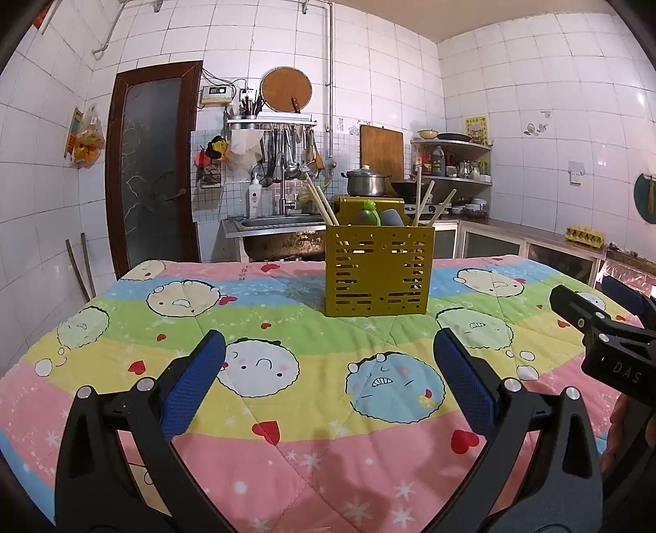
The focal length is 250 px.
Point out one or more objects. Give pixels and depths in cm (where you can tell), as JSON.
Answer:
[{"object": "olive-yellow perforated utensil holder", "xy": [379, 273], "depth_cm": 34.0}, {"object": "sink", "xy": [275, 224]}, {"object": "door", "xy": [152, 164], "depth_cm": 123.4}, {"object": "quilt-covered table", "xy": [287, 410], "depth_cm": 18.8}]

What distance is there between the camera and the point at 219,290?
416 mm

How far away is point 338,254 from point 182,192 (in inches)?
57.20

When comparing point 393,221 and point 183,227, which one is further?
point 183,227

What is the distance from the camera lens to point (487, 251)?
57.33 inches

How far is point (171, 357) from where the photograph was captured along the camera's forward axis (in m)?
0.232

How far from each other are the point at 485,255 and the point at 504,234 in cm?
22.3

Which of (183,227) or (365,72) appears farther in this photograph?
(365,72)

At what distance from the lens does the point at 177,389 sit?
6.5 cm

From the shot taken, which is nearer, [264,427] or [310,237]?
[264,427]

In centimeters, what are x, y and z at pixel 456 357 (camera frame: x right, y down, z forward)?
(5.1, 3.8, 8.7)

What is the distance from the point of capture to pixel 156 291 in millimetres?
386

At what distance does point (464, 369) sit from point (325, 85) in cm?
198.9

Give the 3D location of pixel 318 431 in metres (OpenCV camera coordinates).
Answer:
(-0.008, 0.134, 0.168)

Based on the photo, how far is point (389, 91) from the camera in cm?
177.6

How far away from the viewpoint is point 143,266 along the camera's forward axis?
19.59 inches

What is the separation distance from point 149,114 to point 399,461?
6.222ft

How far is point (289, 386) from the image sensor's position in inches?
8.55
